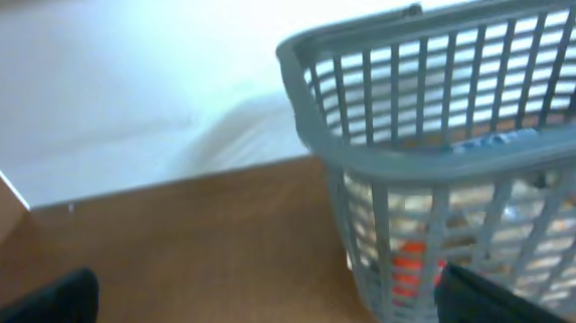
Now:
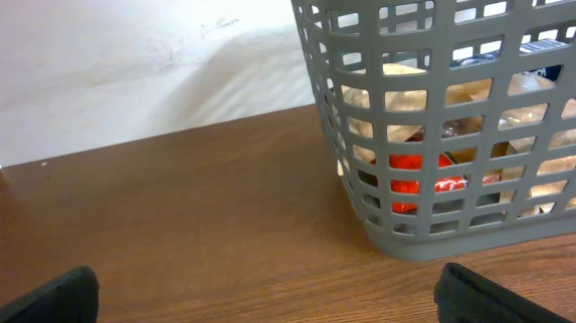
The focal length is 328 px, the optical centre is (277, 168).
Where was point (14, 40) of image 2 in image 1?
[46, 102]
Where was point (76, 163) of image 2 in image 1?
[102, 207]
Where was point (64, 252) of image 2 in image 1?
[107, 310]
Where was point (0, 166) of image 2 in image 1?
[29, 207]
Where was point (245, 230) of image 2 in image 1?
[266, 296]
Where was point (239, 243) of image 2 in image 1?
[261, 310]
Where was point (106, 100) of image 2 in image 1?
[128, 151]
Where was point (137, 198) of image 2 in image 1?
[165, 254]
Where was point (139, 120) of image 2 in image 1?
[158, 167]
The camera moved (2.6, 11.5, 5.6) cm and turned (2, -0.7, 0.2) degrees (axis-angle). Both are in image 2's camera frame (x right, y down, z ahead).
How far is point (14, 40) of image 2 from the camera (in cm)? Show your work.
Same point in image 1: (46, 102)
Lens distortion: small
With the camera's turn undone = (46, 102) rotated by (-2, 0.7, -0.2) degrees = (53, 115)
Parallax in y = 115 − 40 = 75 px
Pixels from centre = 115 − 168 = -53 px
Depth = (focal length × move down − pixels from centre × move ahead) ÷ parallax = (328 × 11.5 − (-53) × 5.6) ÷ 75 = (3772 − (-296.8)) ÷ 75 = 4068.8 ÷ 75 = 54.3 cm
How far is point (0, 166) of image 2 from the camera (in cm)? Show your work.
Same point in image 1: (29, 207)
Lens distortion: small
With the camera's turn undone = (29, 207) rotated by (-2, 0.7, -0.2) degrees = (34, 219)
Parallax in y = 219 − 166 = 53 px
Pixels from centre = 219 − 168 = 51 px
Depth = (focal length × move down − pixels from centre × move ahead) ÷ parallax = (328 × 11.5 − 51 × 5.6) ÷ 53 = (3772 − 285.6) ÷ 53 = 3486.4 ÷ 53 = 65.8 cm
